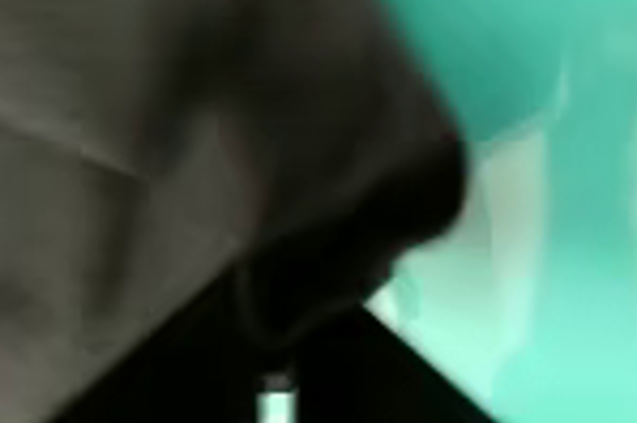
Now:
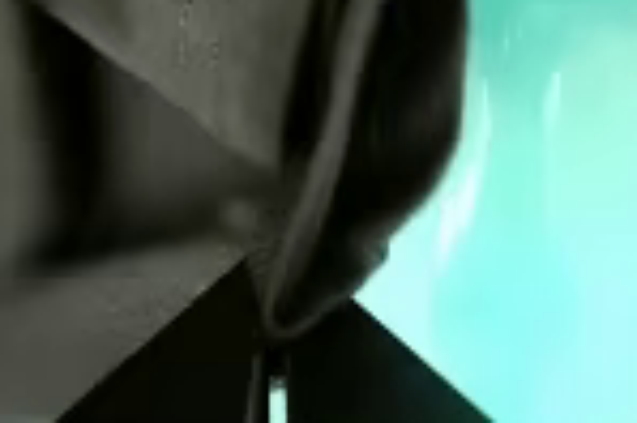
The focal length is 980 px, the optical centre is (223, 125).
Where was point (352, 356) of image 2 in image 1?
on the gripper
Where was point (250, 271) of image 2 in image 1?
on the gripper
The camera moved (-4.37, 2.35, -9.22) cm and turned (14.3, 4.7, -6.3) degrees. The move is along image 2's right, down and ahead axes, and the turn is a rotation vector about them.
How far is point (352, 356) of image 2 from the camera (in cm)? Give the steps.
Match in image 1: it moves with the camera, so can't triangulate
Depth by eye ≈ 12.1 cm
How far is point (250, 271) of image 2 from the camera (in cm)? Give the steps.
Match in image 1: it moves with the camera, so can't triangulate
Depth by eye ≈ 15.3 cm
